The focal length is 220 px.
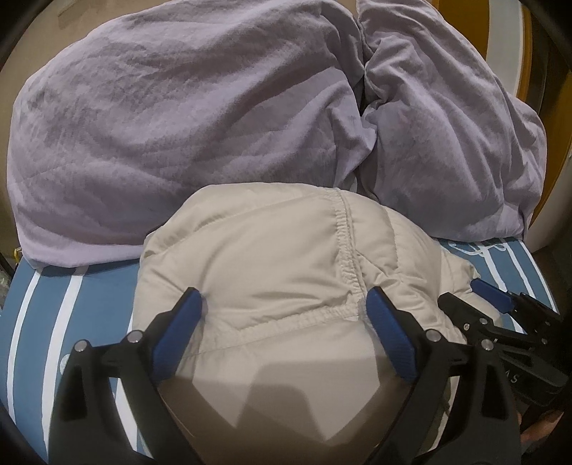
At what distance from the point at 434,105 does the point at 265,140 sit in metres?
0.206

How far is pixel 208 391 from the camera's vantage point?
0.269ft

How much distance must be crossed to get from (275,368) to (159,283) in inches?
3.27

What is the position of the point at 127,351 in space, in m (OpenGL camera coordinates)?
(-0.059, -0.044, -0.057)

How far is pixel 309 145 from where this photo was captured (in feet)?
0.679

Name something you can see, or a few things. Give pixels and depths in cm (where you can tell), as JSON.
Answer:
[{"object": "beige quilted puffer jacket", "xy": [279, 265], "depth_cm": 11.4}, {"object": "big rumpled lilac duvet", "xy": [215, 118], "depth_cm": 15.7}, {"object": "blue striped bed sheet", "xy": [43, 311]}]

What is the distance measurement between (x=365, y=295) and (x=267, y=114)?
6.70 inches

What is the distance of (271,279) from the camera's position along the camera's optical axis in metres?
0.110

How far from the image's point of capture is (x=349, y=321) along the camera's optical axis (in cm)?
10.3

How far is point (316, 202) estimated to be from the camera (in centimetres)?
13.0

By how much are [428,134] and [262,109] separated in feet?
0.595

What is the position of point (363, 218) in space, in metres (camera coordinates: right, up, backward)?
(0.049, 0.010, -0.131)

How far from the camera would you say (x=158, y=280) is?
11.7 centimetres

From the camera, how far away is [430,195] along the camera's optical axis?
230 mm

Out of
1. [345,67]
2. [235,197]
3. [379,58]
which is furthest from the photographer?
[345,67]

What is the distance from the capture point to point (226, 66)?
5.67 inches

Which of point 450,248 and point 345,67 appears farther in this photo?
point 450,248

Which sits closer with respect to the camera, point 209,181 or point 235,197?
point 235,197
